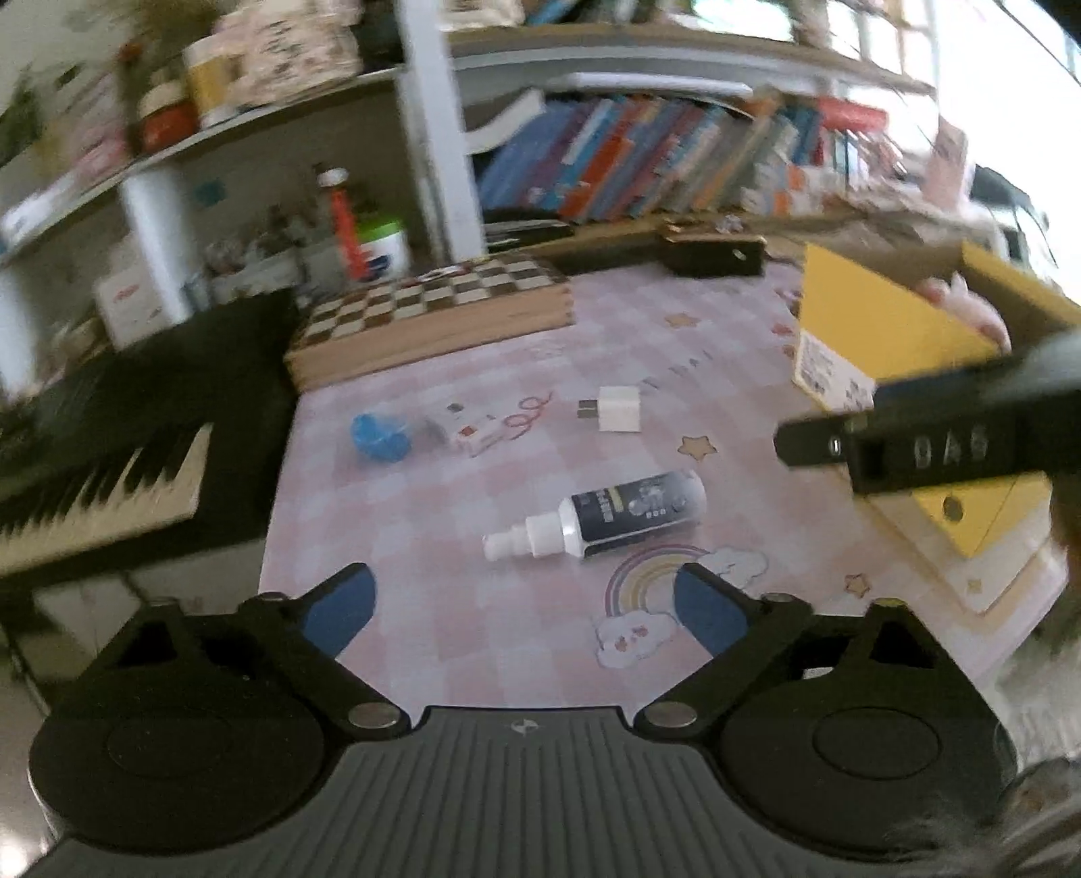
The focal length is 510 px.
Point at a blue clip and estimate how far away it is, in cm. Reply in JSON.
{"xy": [379, 437], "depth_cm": 34.5}
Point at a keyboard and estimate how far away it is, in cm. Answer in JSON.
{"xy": [101, 498], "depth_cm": 35.8}
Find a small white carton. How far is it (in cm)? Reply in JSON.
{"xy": [619, 408], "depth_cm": 33.6}
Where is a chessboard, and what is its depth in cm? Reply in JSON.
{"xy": [434, 311], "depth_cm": 46.1}
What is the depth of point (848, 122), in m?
0.637
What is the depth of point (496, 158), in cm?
59.2
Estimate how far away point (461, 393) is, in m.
0.420
